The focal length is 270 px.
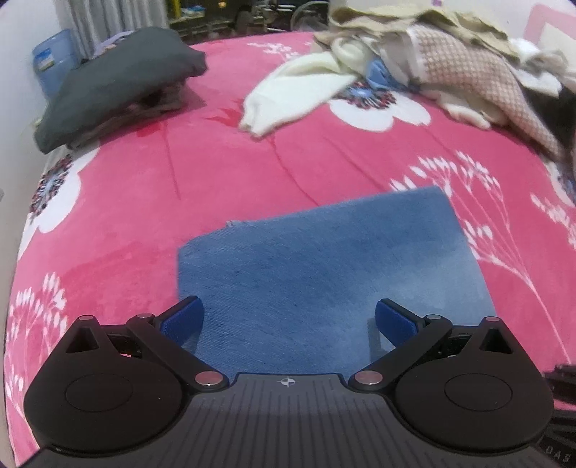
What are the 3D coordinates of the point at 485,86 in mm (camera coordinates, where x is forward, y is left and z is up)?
(339, -359, 277)

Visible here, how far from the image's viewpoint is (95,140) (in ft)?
1.158

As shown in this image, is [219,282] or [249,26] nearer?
[219,282]

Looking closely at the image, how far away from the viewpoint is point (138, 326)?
81 millimetres

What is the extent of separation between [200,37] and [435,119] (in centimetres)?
288.4

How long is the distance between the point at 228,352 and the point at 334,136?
0.290 metres

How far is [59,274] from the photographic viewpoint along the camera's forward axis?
0.214m

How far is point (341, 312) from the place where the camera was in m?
0.161

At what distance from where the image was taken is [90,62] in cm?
34.4

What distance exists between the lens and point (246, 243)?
7.04 inches

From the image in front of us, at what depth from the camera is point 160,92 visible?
0.350m

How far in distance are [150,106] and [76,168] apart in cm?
15.6

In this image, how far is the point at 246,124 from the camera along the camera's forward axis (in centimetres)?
33.7

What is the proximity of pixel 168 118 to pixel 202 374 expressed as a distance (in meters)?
0.419

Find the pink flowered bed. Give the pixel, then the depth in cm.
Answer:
[151, 202], 26.7 cm

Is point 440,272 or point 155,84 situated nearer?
point 440,272

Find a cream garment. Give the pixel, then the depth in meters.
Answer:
[295,94], 0.392 meters

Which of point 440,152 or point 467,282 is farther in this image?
point 440,152

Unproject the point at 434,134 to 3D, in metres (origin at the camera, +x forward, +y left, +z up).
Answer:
(0.347, -0.220, 0.157)
